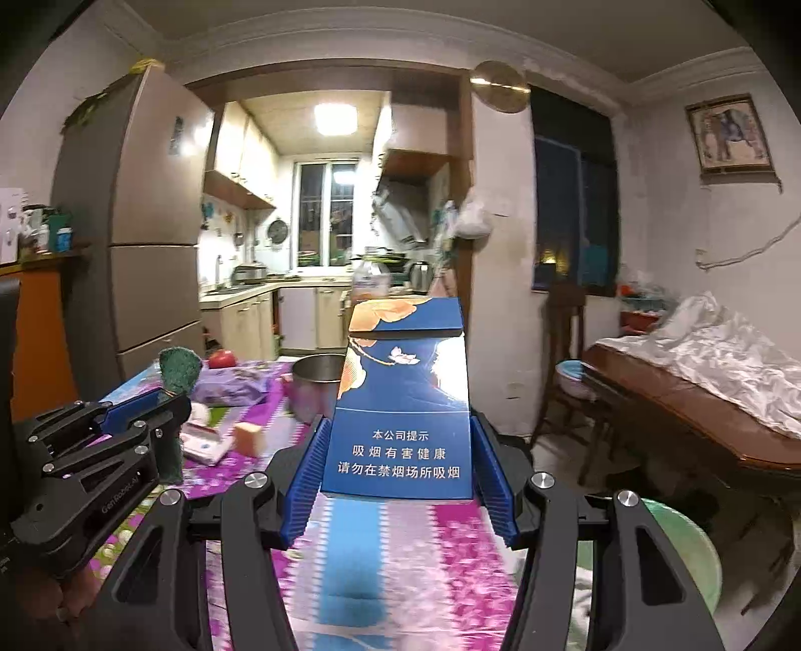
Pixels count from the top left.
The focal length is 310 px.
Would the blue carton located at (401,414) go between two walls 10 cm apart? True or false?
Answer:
True
